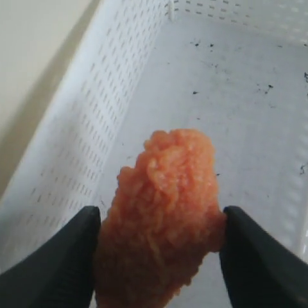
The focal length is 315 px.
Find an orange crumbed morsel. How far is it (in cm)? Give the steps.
Pixel: (161, 185)
Endpoints: (106, 218), (224, 218)
Size in the image = 224 − 106 = 118 px
Physical size ≈ 3.9 cm
Depth = focal length × physical size ÷ size in the image = 315 × 3.9 ÷ 118 = 10.4 cm
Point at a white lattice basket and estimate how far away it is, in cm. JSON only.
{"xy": [264, 83], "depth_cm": 22.2}
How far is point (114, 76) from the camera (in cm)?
17.1
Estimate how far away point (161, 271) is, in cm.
9.4
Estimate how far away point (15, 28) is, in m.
0.107
